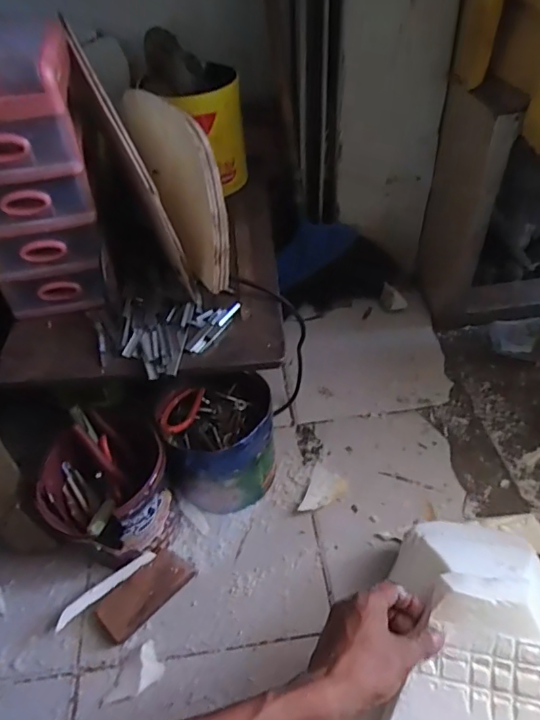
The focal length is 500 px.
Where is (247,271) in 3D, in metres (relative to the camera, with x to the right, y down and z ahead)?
(-0.029, -0.117, 0.662)

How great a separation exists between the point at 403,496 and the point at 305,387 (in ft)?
0.75

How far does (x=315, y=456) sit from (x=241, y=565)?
7.38 inches

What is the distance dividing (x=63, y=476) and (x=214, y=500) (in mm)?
190

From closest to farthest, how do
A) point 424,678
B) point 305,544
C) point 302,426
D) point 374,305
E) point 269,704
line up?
point 269,704
point 424,678
point 305,544
point 302,426
point 374,305

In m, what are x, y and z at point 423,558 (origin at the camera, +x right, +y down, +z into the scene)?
(0.165, 0.214, 0.537)

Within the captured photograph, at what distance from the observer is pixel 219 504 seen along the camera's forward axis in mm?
663

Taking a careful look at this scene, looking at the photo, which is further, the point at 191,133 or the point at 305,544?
the point at 305,544

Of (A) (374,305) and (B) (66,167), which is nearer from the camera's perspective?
(B) (66,167)

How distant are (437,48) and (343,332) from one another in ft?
1.50

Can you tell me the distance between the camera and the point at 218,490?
25.29 inches

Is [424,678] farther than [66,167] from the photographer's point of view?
No

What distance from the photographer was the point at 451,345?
0.90m

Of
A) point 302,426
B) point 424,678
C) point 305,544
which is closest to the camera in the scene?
point 424,678

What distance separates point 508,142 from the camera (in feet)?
2.24

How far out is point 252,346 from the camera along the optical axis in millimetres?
576

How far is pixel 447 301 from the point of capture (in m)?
0.91

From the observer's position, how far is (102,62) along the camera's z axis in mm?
760

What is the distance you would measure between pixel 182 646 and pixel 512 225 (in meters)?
0.82

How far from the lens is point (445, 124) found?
2.606ft

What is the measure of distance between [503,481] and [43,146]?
0.70 metres

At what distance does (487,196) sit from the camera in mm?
741

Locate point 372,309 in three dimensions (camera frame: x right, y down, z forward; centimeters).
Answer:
(19.5, -9.6, 95.3)
